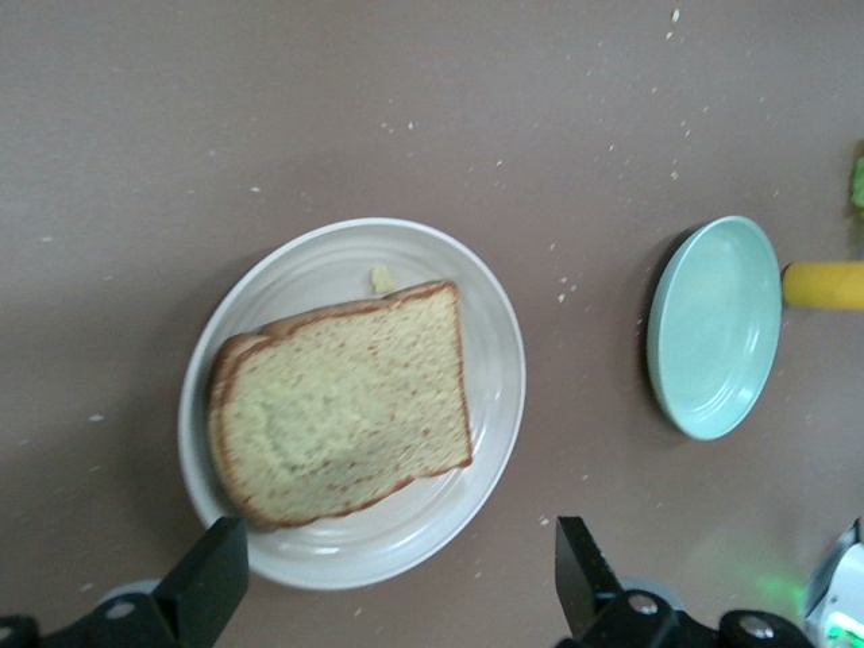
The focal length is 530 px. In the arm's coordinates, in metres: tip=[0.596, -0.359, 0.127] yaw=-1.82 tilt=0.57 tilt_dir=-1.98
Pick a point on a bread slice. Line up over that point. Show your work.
Bread slice: at (343, 404)
Going straight down, the gripper lands at: (293, 425)
Offset right in the picture ~ 0.027 m
Offset up in the picture ~ 0.006 m
Picture right, in the arm's axes = (cos(yaw), sin(yaw)) = (cos(-1.82), sin(-1.82)) = (-0.247, -0.969)
Picture up, in the arm's axes = (-sin(yaw), cos(yaw)) = (0.969, -0.247)
Move = offset right * picture right + offset up * picture up = 0.027 * (-0.247, -0.969) + 0.006 * (0.969, -0.247) = (-0.001, -0.028) m
New position = tip + move = (0.596, -0.359) + (-0.001, -0.028) = (0.595, -0.387) m
Length of the move = sqrt((-0.001)**2 + (-0.028)**2) = 0.028 m
Lined up before moving (within 0.02 m)? 0.028 >= 0.02, so no
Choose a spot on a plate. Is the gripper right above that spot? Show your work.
Plate: at (324, 265)
Going straight down, the gripper lands at: (293, 425)
Offset right in the picture ~ 0.026 m
Offset up in the picture ~ 0.077 m
Picture right, in the arm's axes = (cos(yaw), sin(yaw)) = (cos(-1.82), sin(-1.82)) = (-0.247, -0.969)
Picture up, in the arm's axes = (-sin(yaw), cos(yaw)) = (0.969, -0.247)
Move = offset right * picture right + offset up * picture up = 0.026 * (-0.247, -0.969) + 0.077 * (0.969, -0.247) = (0.068, -0.044) m
New position = tip + move = (0.596, -0.359) + (0.068, -0.044) = (0.664, -0.403) m
Length of the move = sqrt(0.068**2 + (-0.044)**2) = 0.081 m
Lined up (within 0.02 m)? 0.081 >= 0.02, so no
